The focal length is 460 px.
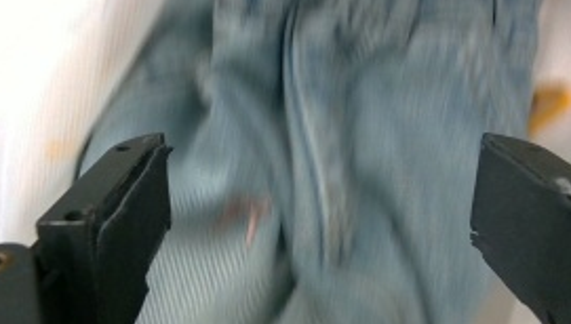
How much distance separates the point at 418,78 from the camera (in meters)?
0.218

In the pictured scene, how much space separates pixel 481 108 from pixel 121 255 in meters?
0.186

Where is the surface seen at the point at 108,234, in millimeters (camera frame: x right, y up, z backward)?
(-26, -11, -68)

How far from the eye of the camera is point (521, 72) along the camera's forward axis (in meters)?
0.225

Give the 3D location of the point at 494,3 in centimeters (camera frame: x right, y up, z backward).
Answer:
(11.2, 8.6, -24.0)

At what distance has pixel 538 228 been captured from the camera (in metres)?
0.081

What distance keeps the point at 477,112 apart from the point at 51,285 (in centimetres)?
19.5

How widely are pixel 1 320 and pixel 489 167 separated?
0.289 ft

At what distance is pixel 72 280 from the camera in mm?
65

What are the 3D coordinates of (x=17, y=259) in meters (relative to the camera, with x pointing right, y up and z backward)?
(-0.036, -0.013, -0.062)

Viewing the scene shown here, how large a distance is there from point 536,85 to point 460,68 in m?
0.046

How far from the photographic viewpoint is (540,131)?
0.717 feet

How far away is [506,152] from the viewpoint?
9.2cm

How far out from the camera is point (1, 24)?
1.100ft

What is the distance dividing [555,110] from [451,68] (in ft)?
0.185

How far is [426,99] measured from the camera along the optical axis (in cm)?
21.3

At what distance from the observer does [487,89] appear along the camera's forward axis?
215mm
